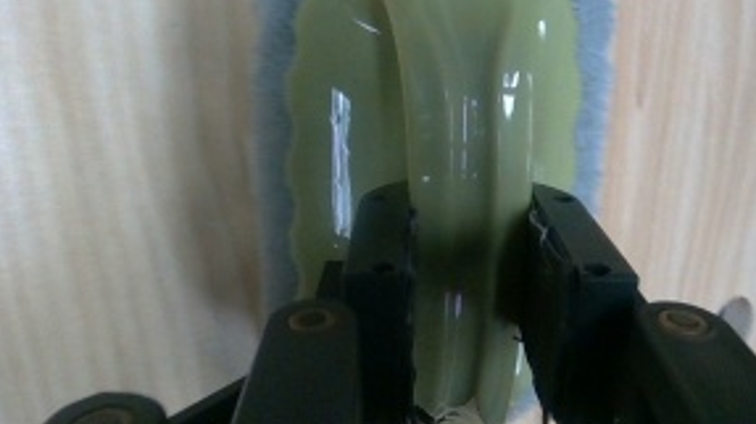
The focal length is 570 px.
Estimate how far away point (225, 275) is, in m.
0.161
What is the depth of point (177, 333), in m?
0.158
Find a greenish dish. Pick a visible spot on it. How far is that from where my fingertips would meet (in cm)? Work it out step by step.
Where the fingertips would meet: pixel (452, 241), depth ≈ 11.2 cm
Greenish dish: pixel (433, 77), depth ≈ 8.7 cm
Ahead = object depth − fingertip depth = 8.7 − 11.2 = -2.5 cm
Right of the fingertips ≈ -0.5 cm
Down from the fingertips ≈ -2.6 cm
Straight-line distance = √(ahead² + right² + down²) = √((-2.5)² + (-0.5)² + (-2.6)²) = 3.6 cm
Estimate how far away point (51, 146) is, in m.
0.130
